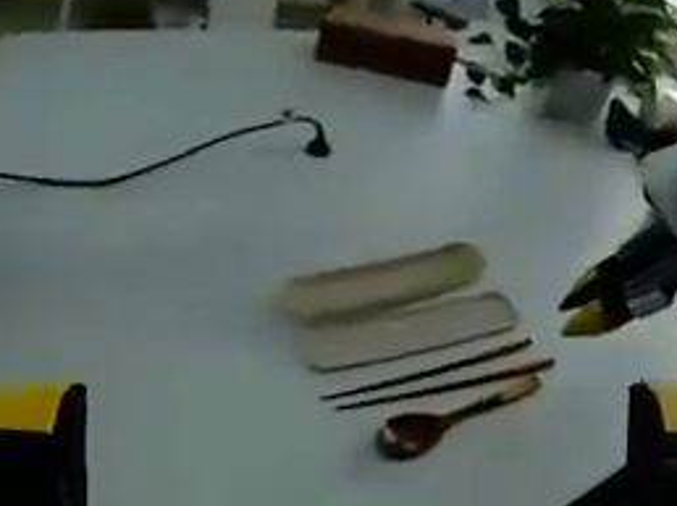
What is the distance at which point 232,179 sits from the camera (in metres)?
0.73

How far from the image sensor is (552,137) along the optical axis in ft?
3.31

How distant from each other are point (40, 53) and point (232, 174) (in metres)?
0.59

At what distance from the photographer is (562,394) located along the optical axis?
50.8 cm

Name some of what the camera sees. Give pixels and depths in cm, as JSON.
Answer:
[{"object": "spoon", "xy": [452, 418], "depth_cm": 47.4}, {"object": "case", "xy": [384, 281], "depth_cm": 60.5}]

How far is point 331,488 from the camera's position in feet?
1.34

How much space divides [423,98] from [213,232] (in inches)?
23.45

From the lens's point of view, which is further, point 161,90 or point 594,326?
point 161,90

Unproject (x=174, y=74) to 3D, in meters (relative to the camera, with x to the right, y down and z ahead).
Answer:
(-0.315, -0.324, 0.977)

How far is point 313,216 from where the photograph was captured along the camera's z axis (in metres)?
0.69

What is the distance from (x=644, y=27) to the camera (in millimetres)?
970

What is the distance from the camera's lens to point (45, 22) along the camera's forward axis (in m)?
3.38

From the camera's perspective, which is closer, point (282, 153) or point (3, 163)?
point (3, 163)

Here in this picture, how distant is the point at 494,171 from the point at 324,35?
0.52 meters

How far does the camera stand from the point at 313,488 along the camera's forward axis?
1.335ft

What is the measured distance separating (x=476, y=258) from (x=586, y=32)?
68.3 centimetres

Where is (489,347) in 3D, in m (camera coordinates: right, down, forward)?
(0.152, 0.101, 0.552)
